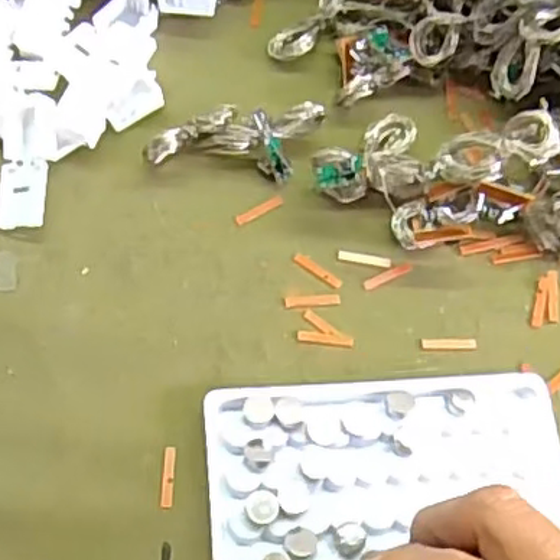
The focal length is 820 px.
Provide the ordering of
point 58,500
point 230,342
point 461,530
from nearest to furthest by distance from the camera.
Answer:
point 461,530
point 58,500
point 230,342

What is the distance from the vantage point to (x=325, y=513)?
0.284m

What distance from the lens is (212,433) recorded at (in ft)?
0.951

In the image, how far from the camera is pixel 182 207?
1.102 ft

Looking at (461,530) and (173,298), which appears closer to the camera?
(461,530)

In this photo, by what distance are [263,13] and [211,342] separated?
16.7 centimetres

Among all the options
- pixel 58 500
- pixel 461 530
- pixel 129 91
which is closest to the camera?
pixel 461 530

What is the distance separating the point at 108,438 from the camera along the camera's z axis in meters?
0.290

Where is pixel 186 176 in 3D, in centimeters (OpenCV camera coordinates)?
(-3.9, -4.3, 34.3)

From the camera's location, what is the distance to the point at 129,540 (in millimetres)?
277

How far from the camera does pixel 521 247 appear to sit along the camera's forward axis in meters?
0.346

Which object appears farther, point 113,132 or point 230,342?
point 113,132

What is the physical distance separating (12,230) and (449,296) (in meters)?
0.177

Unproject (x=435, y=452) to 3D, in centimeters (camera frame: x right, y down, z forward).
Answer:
(5.7, 6.3, 30.0)

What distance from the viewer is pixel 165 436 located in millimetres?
293

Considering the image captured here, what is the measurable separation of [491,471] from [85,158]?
20.3 cm

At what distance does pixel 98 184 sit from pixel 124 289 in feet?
0.162

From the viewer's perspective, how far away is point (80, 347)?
0.992 feet

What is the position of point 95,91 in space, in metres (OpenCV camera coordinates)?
(-0.076, -0.078, 0.338)

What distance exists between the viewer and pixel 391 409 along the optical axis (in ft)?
0.992

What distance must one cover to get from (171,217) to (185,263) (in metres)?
0.022

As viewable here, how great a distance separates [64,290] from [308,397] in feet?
0.336

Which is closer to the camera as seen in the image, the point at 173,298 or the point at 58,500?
the point at 58,500
